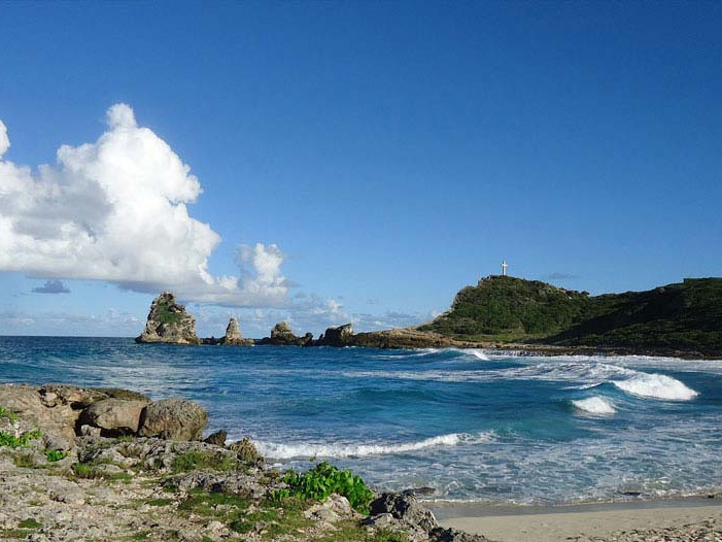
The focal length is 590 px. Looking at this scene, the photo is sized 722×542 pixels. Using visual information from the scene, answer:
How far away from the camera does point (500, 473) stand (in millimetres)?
14806

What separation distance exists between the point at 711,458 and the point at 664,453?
1153 millimetres

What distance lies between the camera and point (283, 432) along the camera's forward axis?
21.1 metres

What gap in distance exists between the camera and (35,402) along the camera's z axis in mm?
15701

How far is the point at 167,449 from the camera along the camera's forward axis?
11.8 m

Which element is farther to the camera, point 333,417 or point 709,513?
point 333,417

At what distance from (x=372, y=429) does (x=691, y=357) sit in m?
61.7

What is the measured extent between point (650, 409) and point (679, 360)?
150 ft

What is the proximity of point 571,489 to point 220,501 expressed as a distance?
27.2ft

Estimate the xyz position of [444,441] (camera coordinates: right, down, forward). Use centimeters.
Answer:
(274, 560, 1929)

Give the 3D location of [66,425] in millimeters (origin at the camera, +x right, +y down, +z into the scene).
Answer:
(-7774, 4073, 15528)

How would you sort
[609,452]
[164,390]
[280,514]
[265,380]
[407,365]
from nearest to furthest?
[280,514]
[609,452]
[164,390]
[265,380]
[407,365]

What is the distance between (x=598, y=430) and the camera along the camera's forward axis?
21.8 metres

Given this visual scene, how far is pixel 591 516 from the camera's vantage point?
36.2 feet

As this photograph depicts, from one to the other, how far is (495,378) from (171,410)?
34011 mm

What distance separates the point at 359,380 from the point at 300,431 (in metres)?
24.0

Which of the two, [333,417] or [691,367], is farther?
[691,367]

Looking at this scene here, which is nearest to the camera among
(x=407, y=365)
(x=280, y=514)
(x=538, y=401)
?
(x=280, y=514)

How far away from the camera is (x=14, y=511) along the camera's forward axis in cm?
772

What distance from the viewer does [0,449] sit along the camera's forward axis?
10.8m

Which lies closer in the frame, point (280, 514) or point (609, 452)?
point (280, 514)

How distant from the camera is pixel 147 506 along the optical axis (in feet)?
28.5

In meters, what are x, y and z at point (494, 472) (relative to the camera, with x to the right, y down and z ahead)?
(3.40, 5.12, 14.92)
